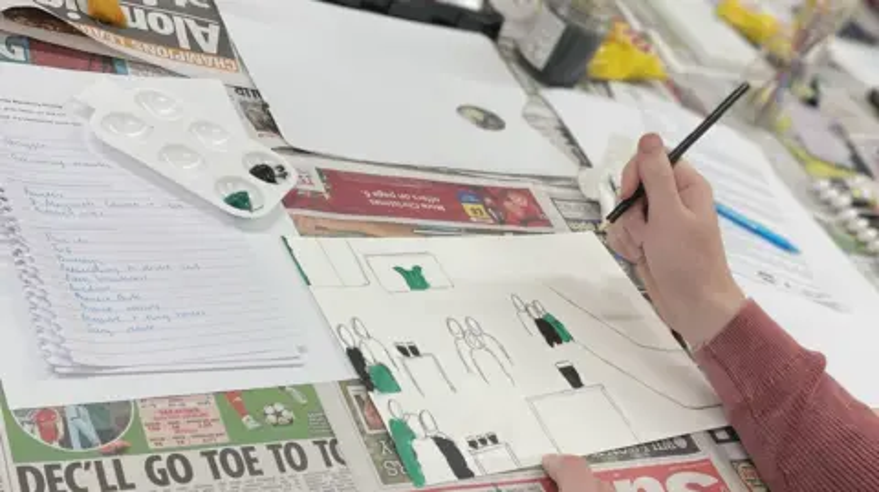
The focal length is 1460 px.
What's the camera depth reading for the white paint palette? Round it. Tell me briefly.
The depth is 38 in.
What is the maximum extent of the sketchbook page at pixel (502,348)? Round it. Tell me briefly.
Probably 11 in.
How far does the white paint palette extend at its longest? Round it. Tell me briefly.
6 in end to end.
